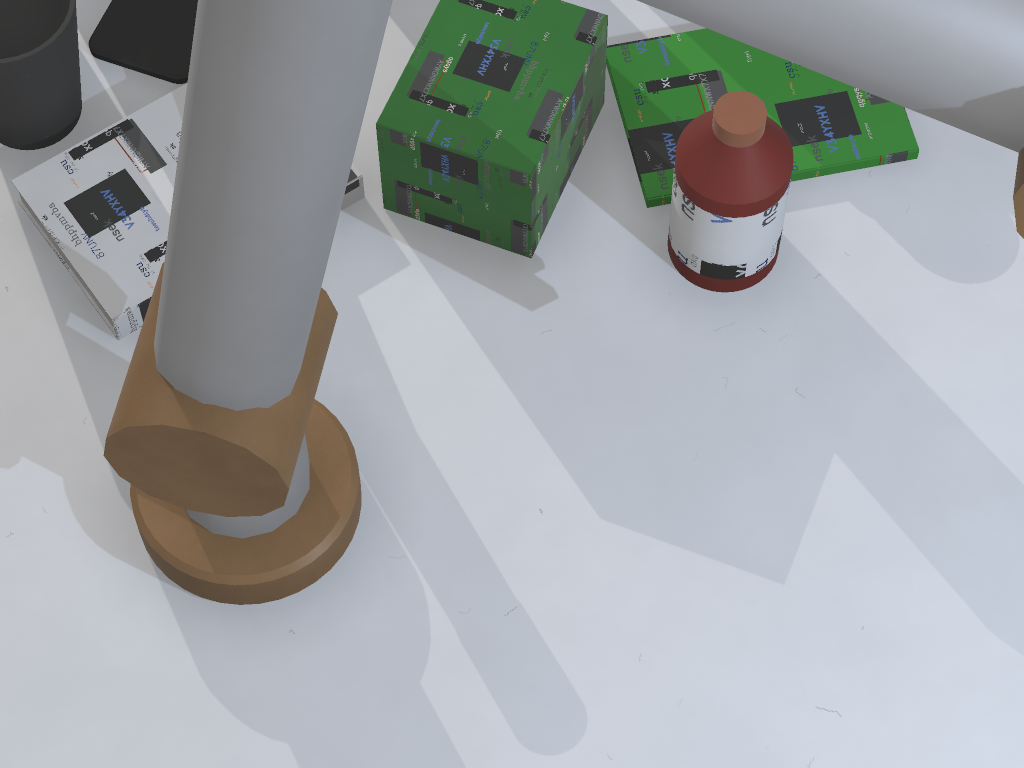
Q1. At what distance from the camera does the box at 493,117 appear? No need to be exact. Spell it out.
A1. five feet

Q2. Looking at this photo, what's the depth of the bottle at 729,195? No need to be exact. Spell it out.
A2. five feet

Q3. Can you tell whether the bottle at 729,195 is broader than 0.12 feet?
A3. yep

